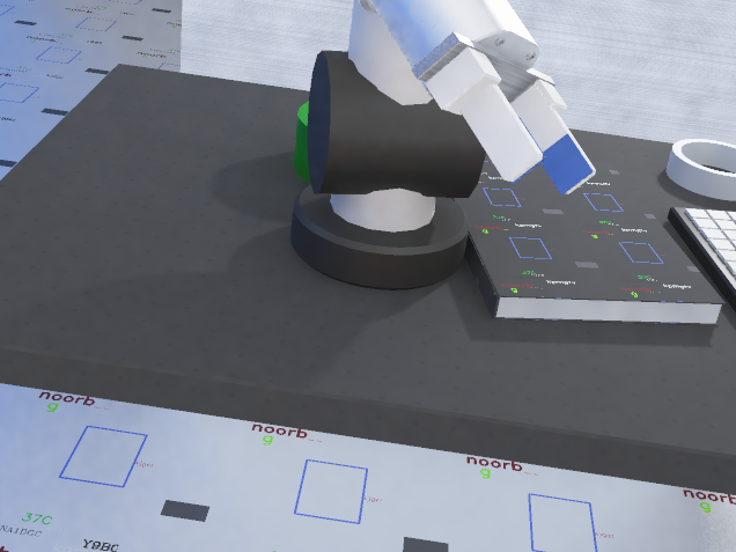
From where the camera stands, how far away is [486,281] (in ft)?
2.458

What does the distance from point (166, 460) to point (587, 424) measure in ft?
3.219

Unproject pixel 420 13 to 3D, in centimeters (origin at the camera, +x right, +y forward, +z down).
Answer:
(2.3, 45.4, -11.4)

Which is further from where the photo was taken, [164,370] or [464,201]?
[464,201]

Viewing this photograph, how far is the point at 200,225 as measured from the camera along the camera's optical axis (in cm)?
80.4

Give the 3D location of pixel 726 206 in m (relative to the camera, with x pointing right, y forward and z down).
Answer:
(0.329, 0.957, -0.064)

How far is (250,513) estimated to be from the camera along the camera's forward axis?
1.428 meters

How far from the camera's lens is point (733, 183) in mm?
962

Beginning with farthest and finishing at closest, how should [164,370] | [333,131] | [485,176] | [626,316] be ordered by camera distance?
1. [485,176]
2. [626,316]
3. [333,131]
4. [164,370]

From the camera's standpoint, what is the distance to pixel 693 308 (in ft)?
2.466

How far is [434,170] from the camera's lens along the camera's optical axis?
0.725m

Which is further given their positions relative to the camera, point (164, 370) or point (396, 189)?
point (396, 189)

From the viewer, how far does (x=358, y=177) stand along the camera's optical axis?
0.719 meters

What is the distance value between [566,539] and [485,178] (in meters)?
0.738

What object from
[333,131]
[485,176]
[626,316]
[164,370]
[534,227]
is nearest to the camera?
[164,370]

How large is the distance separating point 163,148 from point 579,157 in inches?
20.72

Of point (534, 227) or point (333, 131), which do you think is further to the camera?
point (534, 227)

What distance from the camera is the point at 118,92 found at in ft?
3.383

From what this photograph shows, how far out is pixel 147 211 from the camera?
0.814m

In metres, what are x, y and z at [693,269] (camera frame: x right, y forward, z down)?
(0.248, 0.793, -0.005)

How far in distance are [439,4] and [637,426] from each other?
312 mm

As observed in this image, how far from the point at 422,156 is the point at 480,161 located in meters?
0.042

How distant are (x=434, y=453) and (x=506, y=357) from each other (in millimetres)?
923
